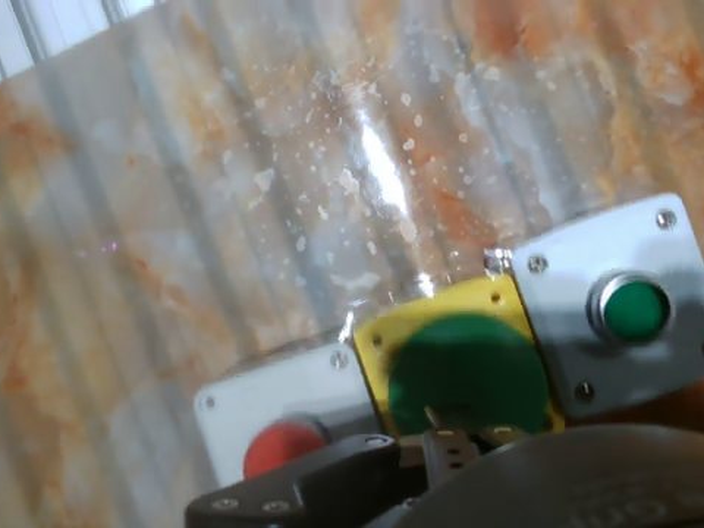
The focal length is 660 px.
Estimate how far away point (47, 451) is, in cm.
35.3
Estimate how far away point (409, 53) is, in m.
0.336
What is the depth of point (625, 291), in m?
0.252
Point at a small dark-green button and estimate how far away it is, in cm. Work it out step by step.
Pixel: (638, 302)
Edges: (605, 312), (669, 312)
Size in the image = 669 - 605 = 64 px
Physical size ≈ 2.4 cm
Depth = focal length * physical size / size in the image = 660 * 2.4 / 64 = 24.8 cm
